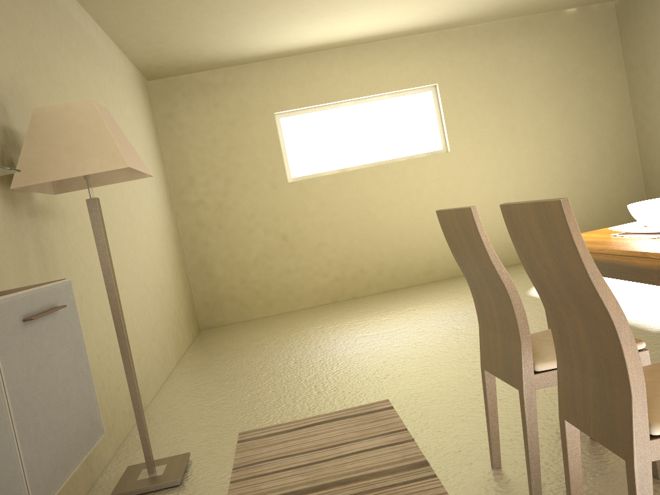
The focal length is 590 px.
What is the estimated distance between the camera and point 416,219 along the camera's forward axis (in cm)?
718

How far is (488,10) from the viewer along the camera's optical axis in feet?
21.9

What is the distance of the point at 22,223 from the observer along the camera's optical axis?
264 centimetres

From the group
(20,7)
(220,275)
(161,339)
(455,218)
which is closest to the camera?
(455,218)

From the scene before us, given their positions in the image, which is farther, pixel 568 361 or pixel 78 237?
pixel 78 237

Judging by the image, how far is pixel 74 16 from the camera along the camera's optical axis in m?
4.22

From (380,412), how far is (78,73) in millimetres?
3015

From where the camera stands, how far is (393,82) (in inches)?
279

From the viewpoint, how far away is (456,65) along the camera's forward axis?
7148 mm

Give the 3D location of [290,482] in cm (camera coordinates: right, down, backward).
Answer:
(-17, 99, -247)

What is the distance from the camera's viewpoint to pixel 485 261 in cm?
193

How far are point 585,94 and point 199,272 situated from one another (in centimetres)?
524

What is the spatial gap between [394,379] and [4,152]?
2443mm

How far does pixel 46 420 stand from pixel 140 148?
437 cm

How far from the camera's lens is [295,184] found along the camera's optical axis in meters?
7.02

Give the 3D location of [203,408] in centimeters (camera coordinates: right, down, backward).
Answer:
(-82, 104, -378)

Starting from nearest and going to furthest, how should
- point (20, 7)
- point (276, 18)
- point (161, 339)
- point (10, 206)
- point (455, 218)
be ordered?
point (455, 218), point (10, 206), point (20, 7), point (161, 339), point (276, 18)

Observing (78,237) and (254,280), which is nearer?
(78,237)

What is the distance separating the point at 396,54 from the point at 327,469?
5.67 m

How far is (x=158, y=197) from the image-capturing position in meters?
6.00

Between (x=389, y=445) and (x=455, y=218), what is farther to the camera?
(x=389, y=445)

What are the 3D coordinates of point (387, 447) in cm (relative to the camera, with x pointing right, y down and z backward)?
(26, 90, -263)

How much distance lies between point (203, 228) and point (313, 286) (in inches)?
58.5
